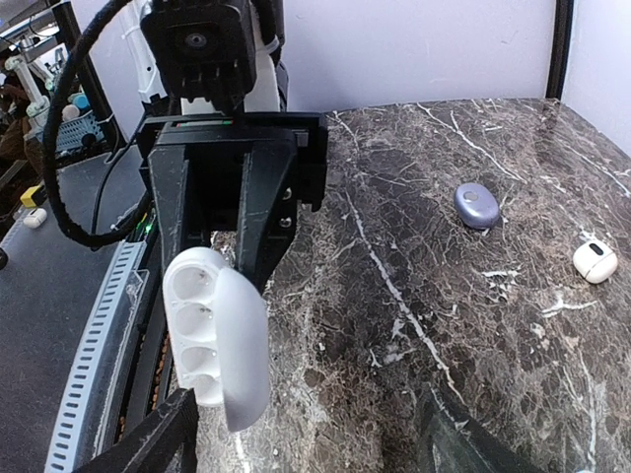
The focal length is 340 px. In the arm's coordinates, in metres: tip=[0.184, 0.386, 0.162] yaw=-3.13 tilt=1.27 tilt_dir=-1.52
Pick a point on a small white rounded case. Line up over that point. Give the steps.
Small white rounded case: pixel (215, 309)
Where the gripper would land: (336, 470)
Error right in the image: about -0.026 m
Error up in the image: about 0.026 m
Image right, in the arm's axes = (cos(yaw), sin(yaw)) = (cos(-3.13), sin(-3.13)) = (-1.000, -0.012)
Image up, in the arm's axes = (-sin(yaw), cos(yaw)) = (0.012, -1.000)
Move = error right * image right + error up * image up = -0.026 * (-1.000, -0.012) + 0.026 * (0.012, -1.000) = (0.026, -0.026) m
Target = tip + move = (0.184, 0.386) + (0.026, -0.026) = (0.210, 0.360) m
Length of the move = sqrt(0.026^2 + (-0.026)^2) = 0.037 m
Lined up before moving (within 0.02 m)? 0.037 >= 0.02, so no
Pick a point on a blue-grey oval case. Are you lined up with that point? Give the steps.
Blue-grey oval case: pixel (476, 204)
Where the gripper would land: (336, 470)
Error right in the image: about 0.168 m
Error up in the image: about 0.233 m
Image right, in the arm's axes = (cos(yaw), sin(yaw)) = (cos(-3.13), sin(-3.13)) = (-1.000, -0.012)
Image up, in the arm's axes = (-sin(yaw), cos(yaw)) = (0.012, -1.000)
Move = error right * image right + error up * image up = 0.168 * (-1.000, -0.012) + 0.233 * (0.012, -1.000) = (-0.165, -0.235) m
Target = tip + move = (0.184, 0.386) + (-0.165, -0.235) = (0.019, 0.151) m
Length of the move = sqrt((-0.165)^2 + (-0.235)^2) = 0.287 m
Lined up (within 0.02 m)? 0.287 >= 0.02, so no
